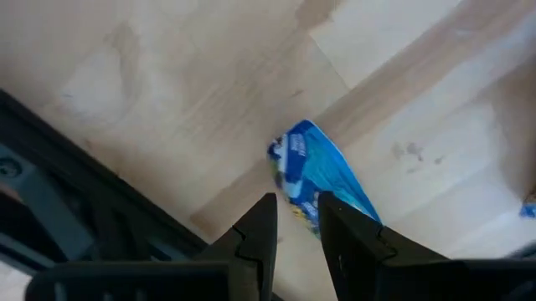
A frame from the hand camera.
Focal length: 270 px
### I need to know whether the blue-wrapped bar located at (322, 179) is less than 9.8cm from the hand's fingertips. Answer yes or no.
Yes

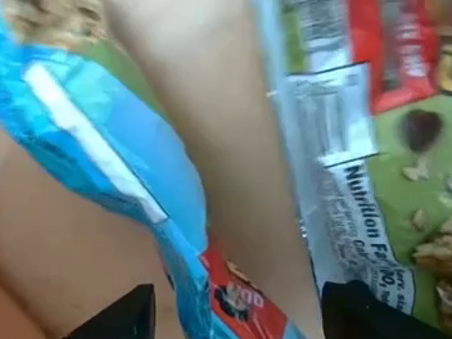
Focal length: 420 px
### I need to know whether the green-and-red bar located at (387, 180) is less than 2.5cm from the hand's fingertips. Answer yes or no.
No

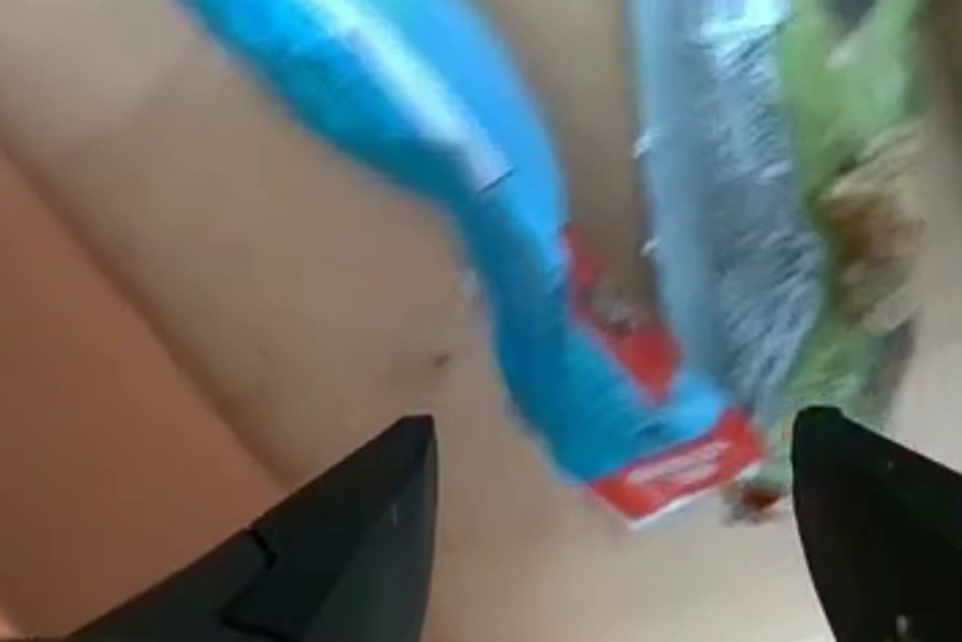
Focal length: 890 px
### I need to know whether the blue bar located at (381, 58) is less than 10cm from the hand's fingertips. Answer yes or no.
Yes

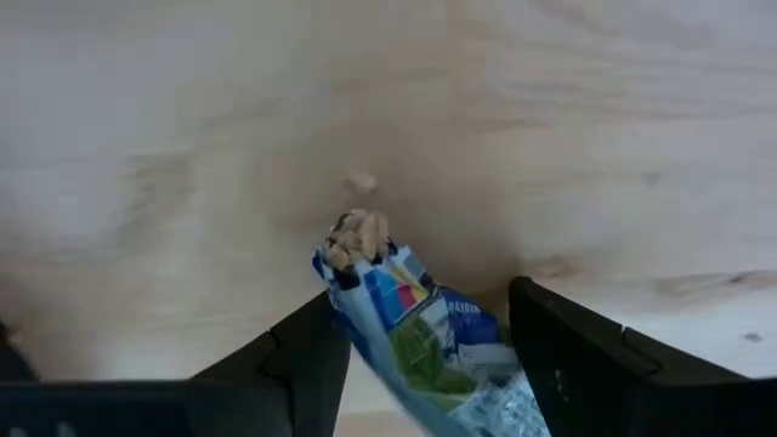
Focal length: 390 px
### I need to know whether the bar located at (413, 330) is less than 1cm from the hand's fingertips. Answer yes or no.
No

